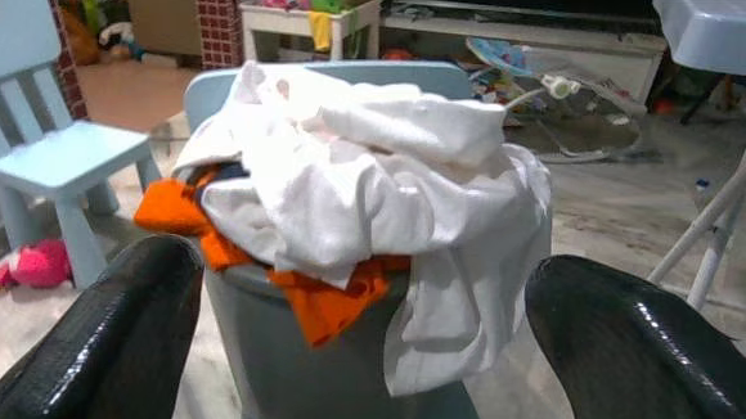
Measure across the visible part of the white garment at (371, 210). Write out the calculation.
Real size ≈ 16.4 cm
Edges: (310, 275), (475, 101)
Size in pixels = sqrt((475 - 310)^2 + (275 - 101)^2) = 240 px
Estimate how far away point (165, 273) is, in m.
0.08
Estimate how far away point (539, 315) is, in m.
0.10
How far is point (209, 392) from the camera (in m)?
1.10
